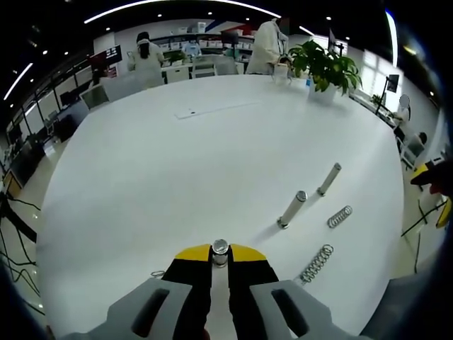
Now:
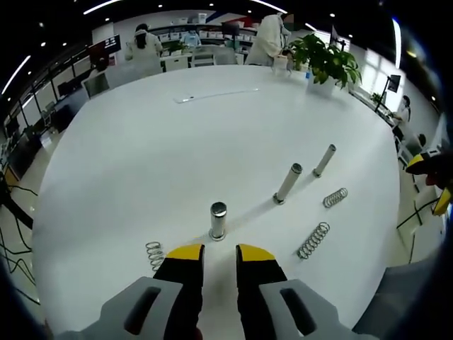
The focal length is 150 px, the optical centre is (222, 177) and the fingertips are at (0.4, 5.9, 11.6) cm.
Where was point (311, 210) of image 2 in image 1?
[315, 231]
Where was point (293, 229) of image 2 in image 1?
[297, 254]
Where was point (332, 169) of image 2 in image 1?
[336, 186]
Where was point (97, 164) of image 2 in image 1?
[98, 185]
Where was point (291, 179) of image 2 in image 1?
[295, 206]
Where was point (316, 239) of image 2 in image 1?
[320, 262]
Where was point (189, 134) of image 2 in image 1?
[191, 154]
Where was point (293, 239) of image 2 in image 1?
[297, 264]
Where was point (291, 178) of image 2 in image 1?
[295, 205]
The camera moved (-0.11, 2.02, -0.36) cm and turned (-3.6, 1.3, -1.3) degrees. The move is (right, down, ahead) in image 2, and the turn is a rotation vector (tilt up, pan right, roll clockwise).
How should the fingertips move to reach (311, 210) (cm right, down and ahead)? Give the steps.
Same point in image 1: (315, 231)
Lens distortion: too large to triangulate
Estimated depth ≈ 16.7 cm
Right of the camera ≈ 11.6 cm
Down from the camera ≈ 4.3 cm
From the fingertips = (right, down, depth) - fingertips = (11.6, 4.3, 16.7) - (0.4, 5.9, 11.6) = (11.2, -1.6, 5.1) cm
Between the fingers? no
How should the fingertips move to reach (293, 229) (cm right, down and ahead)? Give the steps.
Same point in image 1: (297, 254)
Lens distortion: too large to triangulate
Estimated depth ≈ 15.1 cm
Right of the camera ≈ 8.1 cm
Down from the camera ≈ 6.1 cm
From the fingertips = (right, down, depth) - fingertips = (8.1, 6.1, 15.1) - (0.4, 5.9, 11.6) = (7.7, 0.2, 3.5) cm
Between the fingers? no
